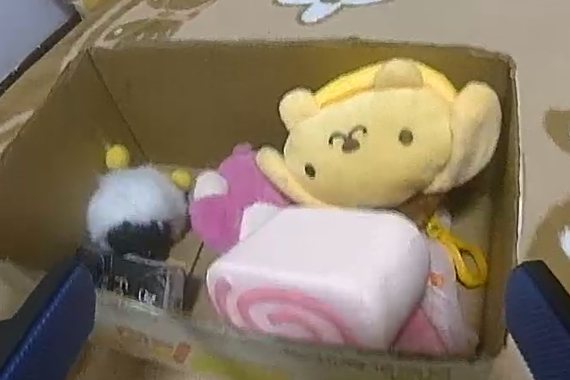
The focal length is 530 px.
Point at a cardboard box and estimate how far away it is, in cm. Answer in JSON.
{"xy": [180, 103], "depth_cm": 31.6}
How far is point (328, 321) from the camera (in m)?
0.17
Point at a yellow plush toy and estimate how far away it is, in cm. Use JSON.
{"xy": [385, 134], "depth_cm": 23.0}
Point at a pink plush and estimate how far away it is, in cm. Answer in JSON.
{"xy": [232, 200], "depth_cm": 27.2}
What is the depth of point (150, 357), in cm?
25.2
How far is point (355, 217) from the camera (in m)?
0.21
